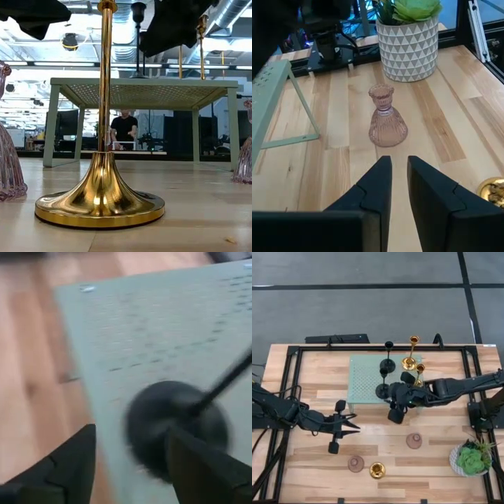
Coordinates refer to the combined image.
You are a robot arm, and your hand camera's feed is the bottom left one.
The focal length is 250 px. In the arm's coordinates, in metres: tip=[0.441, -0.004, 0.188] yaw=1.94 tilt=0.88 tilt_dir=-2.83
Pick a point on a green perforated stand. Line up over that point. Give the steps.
Green perforated stand: pixel (170, 321)
Going straight down, the gripper lands at: (119, 463)
Offset right in the picture ≈ 0.043 m
Offset up in the picture ≈ 0.117 m
Picture right, in the arm's axes = (cos(yaw), sin(yaw)) = (cos(1.94), sin(1.94)) = (-0.361, 0.933)
Picture up, in the arm's axes = (-sin(yaw), cos(yaw)) = (-0.933, -0.361)
Move = offset right × picture right + offset up × picture up = 0.043 × (-0.361, 0.933) + 0.117 × (-0.933, -0.361) = (-0.125, -0.002) m
Goal = tip + move = (0.441, -0.004) + (-0.125, -0.002) = (0.316, -0.006) m
Distance to move = √((-0.125)² + (-0.002)²) = 0.125 m
Lined up before the move (within 0.02 m)? 0.125 ≥ 0.02, so no
